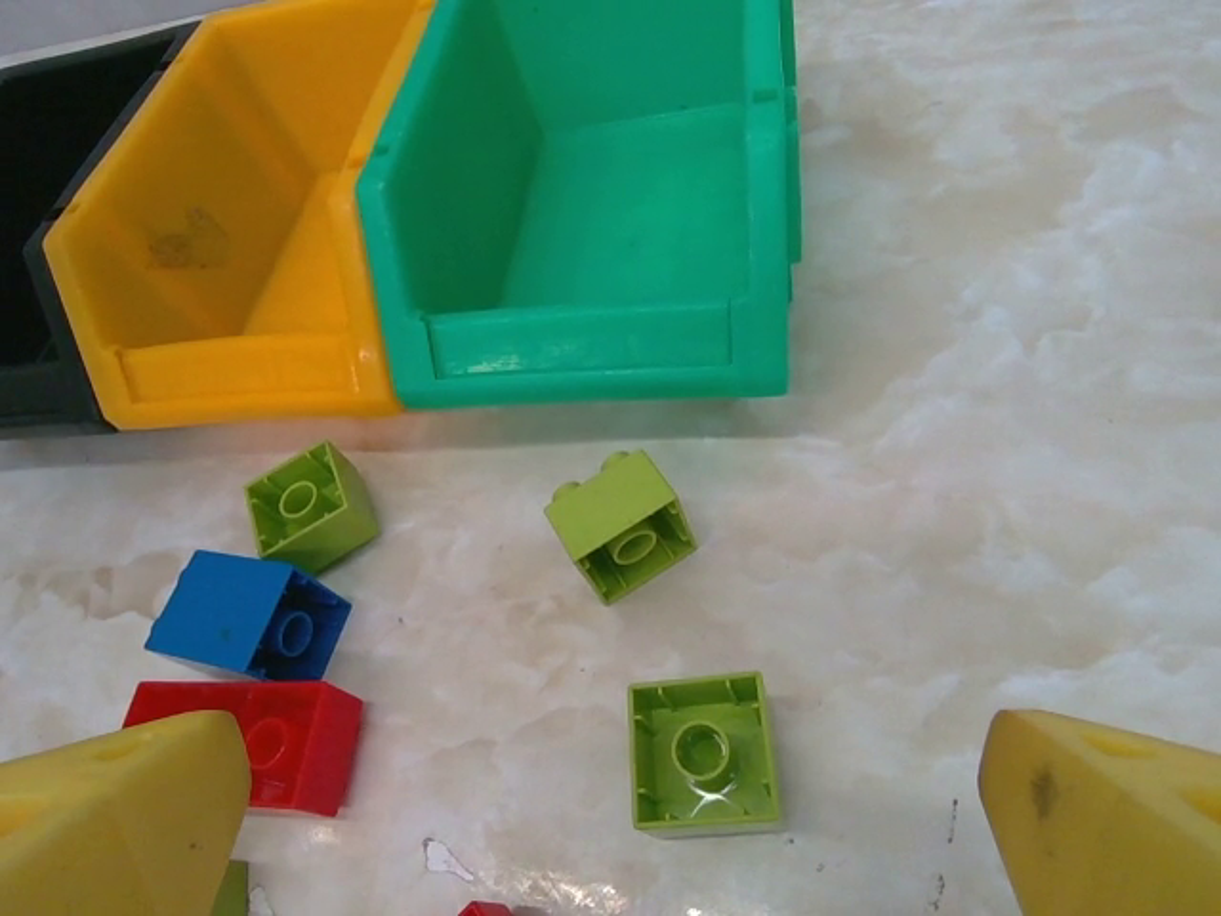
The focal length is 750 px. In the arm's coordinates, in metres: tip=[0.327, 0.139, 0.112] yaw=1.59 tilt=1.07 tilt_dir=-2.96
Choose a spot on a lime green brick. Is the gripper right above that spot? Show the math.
Lime green brick: at (620, 525)
Where the gripper would land: (728, 845)
Gap right in the image ≈ -0.017 m
Gap up in the image ≈ 0.072 m
Image right, in the arm's axes = (cos(yaw), sin(yaw)) = (cos(1.59), sin(1.59)) = (-0.019, 1.000)
Image up, in the arm's axes = (-sin(yaw), cos(yaw)) = (-1.000, -0.019)
Move = gap right · image right + gap up · image up = -0.017 · (-0.019, 1.000) + 0.072 · (-1.000, -0.019) = (-0.072, -0.018) m
Goal = tip + move = (0.327, 0.139) + (-0.072, -0.018) = (0.255, 0.121) m
Length of the move = √((-0.072)² + (-0.018)²) = 0.074 m
Lined up (within 0.02 m)? 0.074 ≥ 0.02, so no
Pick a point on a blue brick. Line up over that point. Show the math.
Blue brick: at (243, 615)
Where the gripper would land: (728, 845)
Gap right in the image ≈ -0.127 m
Gap up in the image ≈ 0.060 m
Image right, in the arm's axes = (cos(yaw), sin(yaw)) = (cos(1.59), sin(1.59)) = (-0.019, 1.000)
Image up, in the arm's axes = (-sin(yaw), cos(yaw)) = (-1.000, -0.019)
Move = gap right · image right + gap up · image up = -0.127 · (-0.019, 1.000) + 0.060 · (-1.000, -0.019) = (-0.058, -0.128) m
Goal = tip + move = (0.327, 0.139) + (-0.058, -0.128) = (0.269, 0.011) m
Length of the move = √((-0.058)² + (-0.128)²) = 0.141 m
Lined up to begin with (within 0.02 m)? 0.141 ≥ 0.02, so no
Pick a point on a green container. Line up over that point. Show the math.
Green container: at (579, 191)
Where the gripper would land: (728, 845)
Gap right in the image ≈ -0.038 m
Gap up in the image ≈ 0.246 m
Image right, in the arm's axes = (cos(yaw), sin(yaw)) = (cos(1.59), sin(1.59)) = (-0.019, 1.000)
Image up, in the arm's axes = (-sin(yaw), cos(yaw)) = (-1.000, -0.019)
Move = gap right · image right + gap up · image up = -0.038 · (-0.019, 1.000) + 0.246 · (-1.000, -0.019) = (-0.245, -0.043) m
Goal = tip + move = (0.327, 0.139) + (-0.245, -0.043) = (0.082, 0.096) m
Length of the move = √((-0.245)² + (-0.043)²) = 0.249 m
Lined up to begin with (within 0.02 m)? 0.249 ≥ 0.02, so no
